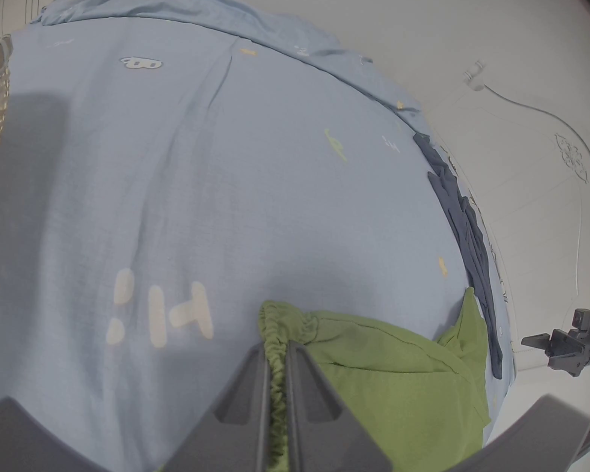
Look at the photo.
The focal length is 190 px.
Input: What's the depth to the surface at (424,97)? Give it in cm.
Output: The surface at (424,97) sits 97 cm from the camera.
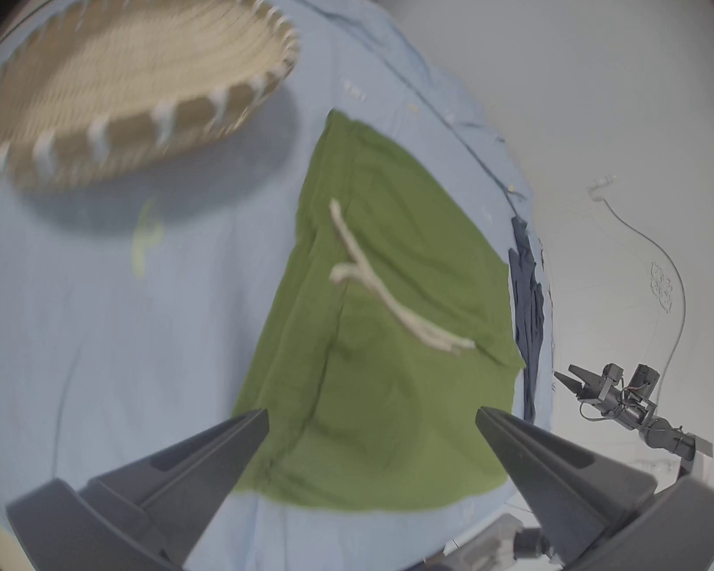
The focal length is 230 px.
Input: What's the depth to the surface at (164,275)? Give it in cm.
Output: The surface at (164,275) sits 12 cm from the camera.
